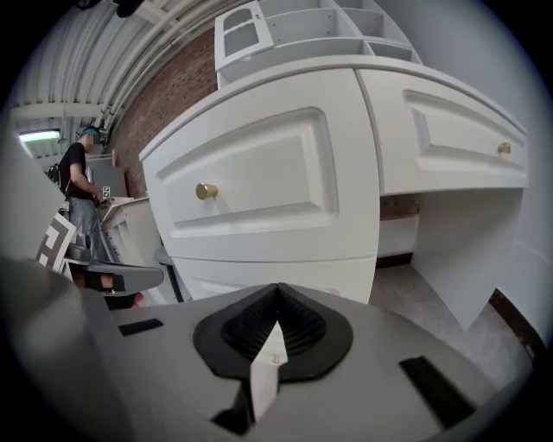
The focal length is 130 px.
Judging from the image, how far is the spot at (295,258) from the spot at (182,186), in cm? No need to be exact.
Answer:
~20 cm
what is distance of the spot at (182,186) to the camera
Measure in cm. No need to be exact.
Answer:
~18 cm
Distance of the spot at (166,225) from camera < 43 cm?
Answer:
Yes
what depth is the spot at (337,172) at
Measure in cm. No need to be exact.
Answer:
~12 cm
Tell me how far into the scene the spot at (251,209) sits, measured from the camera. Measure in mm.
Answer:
~157 mm
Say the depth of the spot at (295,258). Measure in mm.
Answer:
~161 mm
